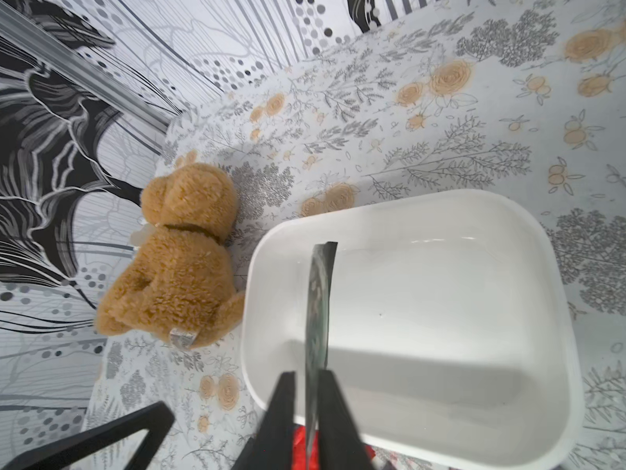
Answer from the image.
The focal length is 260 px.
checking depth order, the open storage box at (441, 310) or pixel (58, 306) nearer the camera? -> the open storage box at (441, 310)
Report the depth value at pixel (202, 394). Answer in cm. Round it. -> approximately 35 cm
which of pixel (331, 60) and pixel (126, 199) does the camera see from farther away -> pixel (126, 199)
